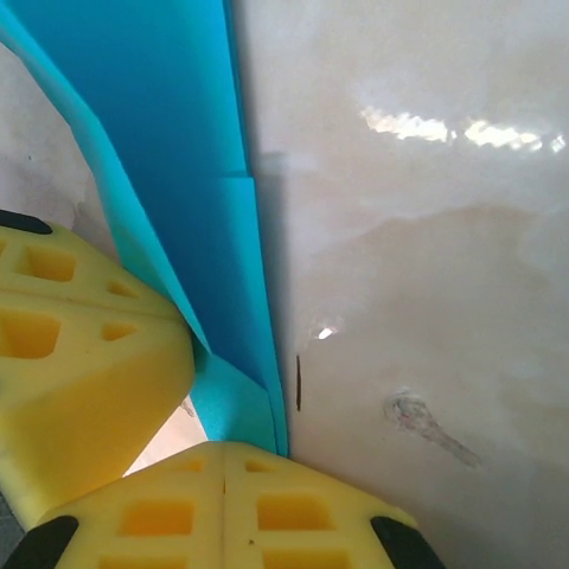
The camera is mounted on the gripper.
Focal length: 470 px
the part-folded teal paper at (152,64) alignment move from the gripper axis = left: 0.011 m, then up: 0.073 m
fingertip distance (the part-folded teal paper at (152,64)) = 0.074 m
